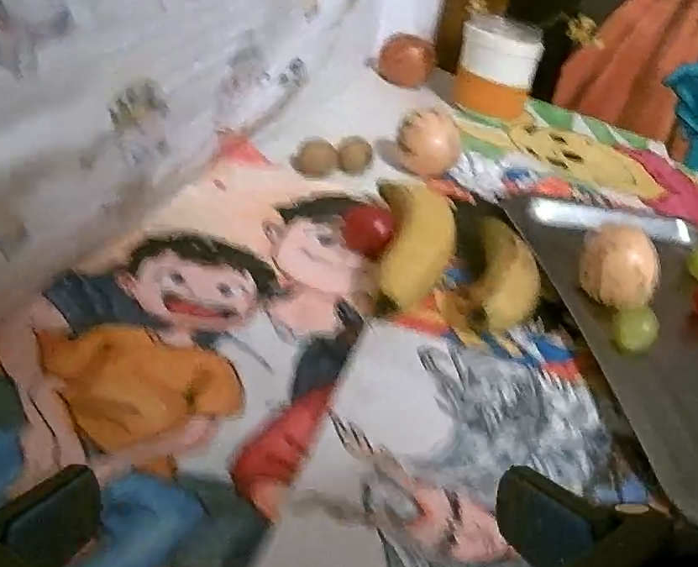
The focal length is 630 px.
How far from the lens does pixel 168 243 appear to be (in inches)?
12.39

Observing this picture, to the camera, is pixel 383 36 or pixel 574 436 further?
pixel 383 36

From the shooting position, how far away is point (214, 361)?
0.838ft

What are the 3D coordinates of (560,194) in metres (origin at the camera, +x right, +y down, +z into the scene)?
(0.175, -0.074, 0.492)

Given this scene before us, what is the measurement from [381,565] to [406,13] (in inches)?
26.44

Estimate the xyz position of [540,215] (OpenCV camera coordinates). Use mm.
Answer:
(143, -51, 448)

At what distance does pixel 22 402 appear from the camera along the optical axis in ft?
0.68

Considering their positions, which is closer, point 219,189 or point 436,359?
point 436,359

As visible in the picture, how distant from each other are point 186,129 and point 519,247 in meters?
0.19

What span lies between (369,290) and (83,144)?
16.5 cm

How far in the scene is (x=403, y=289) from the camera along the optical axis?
291 millimetres

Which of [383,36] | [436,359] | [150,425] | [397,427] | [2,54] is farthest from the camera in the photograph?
[383,36]

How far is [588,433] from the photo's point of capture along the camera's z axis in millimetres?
265

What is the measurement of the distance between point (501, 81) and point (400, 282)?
0.41m

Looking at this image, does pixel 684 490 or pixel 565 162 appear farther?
pixel 565 162

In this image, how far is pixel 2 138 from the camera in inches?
6.95

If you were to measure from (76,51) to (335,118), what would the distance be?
14.13 inches

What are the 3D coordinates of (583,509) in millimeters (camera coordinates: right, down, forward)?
(43, 40, 102)

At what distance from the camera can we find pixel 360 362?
0.886 feet

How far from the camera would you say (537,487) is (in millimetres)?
117

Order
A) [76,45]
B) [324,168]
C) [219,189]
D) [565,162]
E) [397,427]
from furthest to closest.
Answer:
[565,162] > [324,168] > [219,189] > [397,427] > [76,45]

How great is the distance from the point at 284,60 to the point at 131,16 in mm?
203

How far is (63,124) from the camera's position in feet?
0.67
